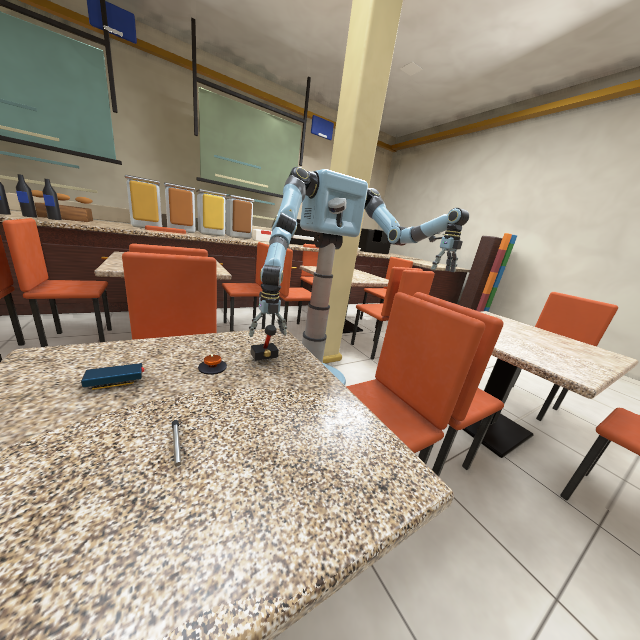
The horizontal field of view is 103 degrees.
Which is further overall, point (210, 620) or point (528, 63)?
point (528, 63)

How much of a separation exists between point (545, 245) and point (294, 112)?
5.006 metres

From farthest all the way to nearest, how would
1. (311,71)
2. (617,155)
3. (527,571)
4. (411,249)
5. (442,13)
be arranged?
(411,249), (311,71), (617,155), (442,13), (527,571)

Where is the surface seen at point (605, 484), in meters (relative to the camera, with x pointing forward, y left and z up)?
(1.552, -1.768, -1.019)

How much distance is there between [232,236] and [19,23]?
2.943m

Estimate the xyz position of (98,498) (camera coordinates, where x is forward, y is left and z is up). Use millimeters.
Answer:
(435, 384, -310)

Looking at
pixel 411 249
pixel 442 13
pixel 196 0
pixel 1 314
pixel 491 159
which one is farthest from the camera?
pixel 411 249

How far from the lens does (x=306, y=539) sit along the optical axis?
42.0 cm

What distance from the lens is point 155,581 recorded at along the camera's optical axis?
1.143 ft

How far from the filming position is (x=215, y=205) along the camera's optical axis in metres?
3.317

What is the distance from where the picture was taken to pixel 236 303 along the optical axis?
3.620 m

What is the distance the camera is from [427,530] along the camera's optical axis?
115.9 centimetres

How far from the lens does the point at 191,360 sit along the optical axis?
0.876 m

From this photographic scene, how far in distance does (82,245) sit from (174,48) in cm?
352.3

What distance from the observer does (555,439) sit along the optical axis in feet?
6.189

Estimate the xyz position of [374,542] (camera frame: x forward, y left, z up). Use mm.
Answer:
(431, -94, -382)

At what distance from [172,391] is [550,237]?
5211 millimetres

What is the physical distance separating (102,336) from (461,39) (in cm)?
510.5

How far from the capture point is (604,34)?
268.7cm

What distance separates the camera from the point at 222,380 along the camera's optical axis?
0.794 meters

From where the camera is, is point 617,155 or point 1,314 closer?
point 1,314

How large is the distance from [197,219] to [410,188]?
4.770 metres

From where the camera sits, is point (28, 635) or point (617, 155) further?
point (617, 155)
